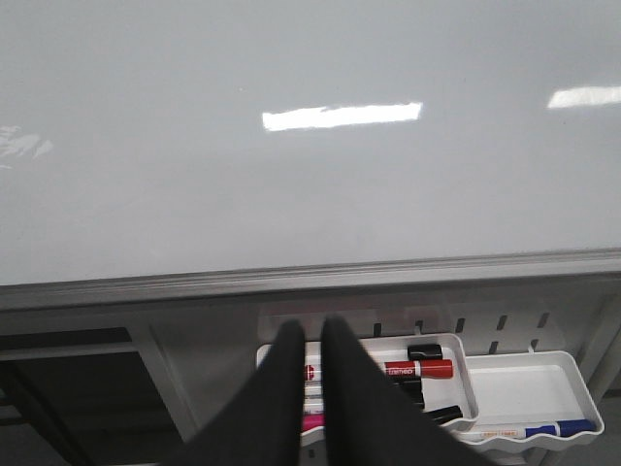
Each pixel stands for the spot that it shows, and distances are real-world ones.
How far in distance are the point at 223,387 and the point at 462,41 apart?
0.31 metres

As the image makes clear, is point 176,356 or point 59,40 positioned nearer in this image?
point 59,40

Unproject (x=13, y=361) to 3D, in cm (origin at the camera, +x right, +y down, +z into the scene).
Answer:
(-29.4, 13.5, 46.7)

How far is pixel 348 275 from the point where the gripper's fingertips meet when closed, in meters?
0.24

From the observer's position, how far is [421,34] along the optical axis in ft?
1.06

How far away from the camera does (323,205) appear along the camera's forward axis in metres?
0.35

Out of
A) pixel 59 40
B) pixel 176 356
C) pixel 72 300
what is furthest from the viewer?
pixel 176 356

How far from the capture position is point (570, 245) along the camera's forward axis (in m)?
0.36

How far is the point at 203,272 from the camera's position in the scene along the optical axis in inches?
14.04

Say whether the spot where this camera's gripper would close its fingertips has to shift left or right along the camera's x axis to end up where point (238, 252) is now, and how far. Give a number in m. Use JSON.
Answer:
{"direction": "left", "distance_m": 0.058}

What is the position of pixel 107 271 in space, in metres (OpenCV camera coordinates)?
(-0.154, 0.036, 0.355)

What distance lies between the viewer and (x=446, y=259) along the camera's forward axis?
358 mm

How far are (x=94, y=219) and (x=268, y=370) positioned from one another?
30.0 centimetres

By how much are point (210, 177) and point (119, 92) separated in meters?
0.08

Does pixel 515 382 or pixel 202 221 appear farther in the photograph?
pixel 515 382

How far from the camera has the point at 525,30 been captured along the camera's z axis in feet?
1.06

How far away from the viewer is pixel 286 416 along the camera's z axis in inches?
3.15

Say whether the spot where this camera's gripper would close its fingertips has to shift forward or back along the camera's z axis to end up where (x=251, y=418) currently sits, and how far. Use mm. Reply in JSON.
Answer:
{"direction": "back", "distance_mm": 42}

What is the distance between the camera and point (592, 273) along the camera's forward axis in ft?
1.17

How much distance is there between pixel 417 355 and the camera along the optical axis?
0.47 meters

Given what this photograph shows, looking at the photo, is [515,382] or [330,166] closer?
[330,166]

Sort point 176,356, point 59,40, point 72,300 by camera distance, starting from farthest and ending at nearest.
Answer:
point 176,356 → point 72,300 → point 59,40

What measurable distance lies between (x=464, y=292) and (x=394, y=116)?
0.17 m

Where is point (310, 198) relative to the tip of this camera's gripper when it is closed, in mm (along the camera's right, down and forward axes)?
(-4, -50, 229)

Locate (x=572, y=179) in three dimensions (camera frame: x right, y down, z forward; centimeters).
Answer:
(18.7, -3.2, 34.6)

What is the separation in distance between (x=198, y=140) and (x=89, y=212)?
0.314ft

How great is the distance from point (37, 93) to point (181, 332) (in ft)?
0.76
